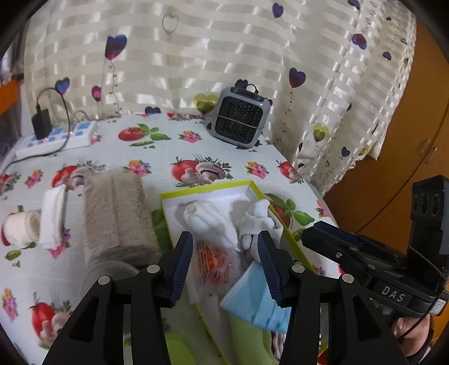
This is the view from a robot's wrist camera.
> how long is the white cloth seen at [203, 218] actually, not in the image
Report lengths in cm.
7.3 cm
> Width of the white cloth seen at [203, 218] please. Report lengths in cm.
3.5 cm
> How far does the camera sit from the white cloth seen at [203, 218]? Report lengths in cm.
18.2 cm
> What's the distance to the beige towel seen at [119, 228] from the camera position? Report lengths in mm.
138 mm
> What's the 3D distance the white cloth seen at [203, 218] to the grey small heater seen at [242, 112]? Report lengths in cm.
27.3 cm
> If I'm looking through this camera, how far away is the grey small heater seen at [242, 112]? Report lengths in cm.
35.4 cm
